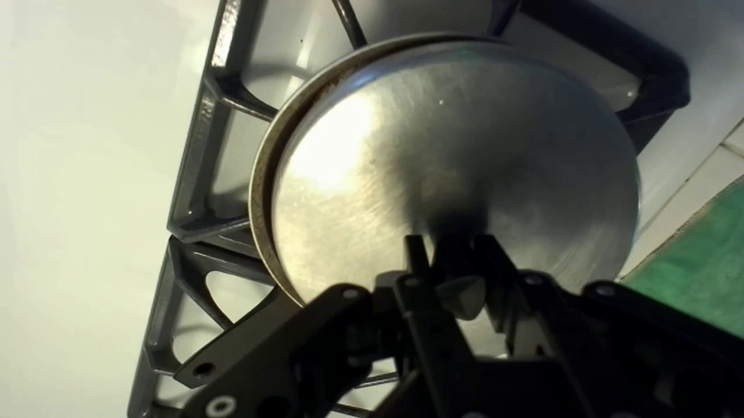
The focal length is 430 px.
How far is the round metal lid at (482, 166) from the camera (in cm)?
15.8
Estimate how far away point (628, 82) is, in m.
0.25
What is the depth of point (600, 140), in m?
0.15
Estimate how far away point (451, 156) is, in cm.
15.3
